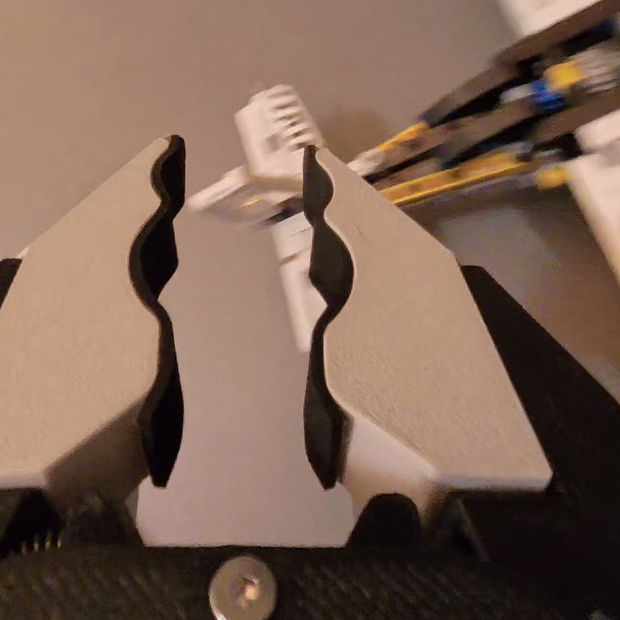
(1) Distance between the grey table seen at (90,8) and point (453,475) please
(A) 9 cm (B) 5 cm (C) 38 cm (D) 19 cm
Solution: C
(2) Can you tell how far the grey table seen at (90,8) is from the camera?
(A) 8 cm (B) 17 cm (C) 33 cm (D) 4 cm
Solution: C
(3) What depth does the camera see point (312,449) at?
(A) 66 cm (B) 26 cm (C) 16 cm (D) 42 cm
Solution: B
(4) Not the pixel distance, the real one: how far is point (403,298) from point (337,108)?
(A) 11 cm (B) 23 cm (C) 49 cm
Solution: B
